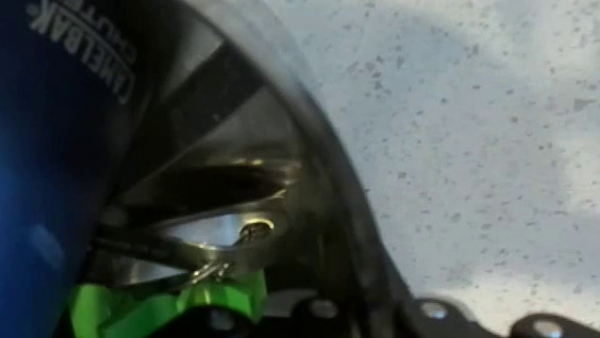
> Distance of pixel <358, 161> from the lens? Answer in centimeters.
Estimated at 26.6 cm.
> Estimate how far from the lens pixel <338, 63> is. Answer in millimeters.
The depth is 249 mm.
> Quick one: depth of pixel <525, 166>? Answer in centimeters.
It's 27.1 cm away.
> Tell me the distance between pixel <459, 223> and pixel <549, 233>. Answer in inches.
Straight line: 1.4 in.
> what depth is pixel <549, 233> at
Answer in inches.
Depth: 11.2 in.
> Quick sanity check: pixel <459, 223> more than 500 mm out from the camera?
Nope
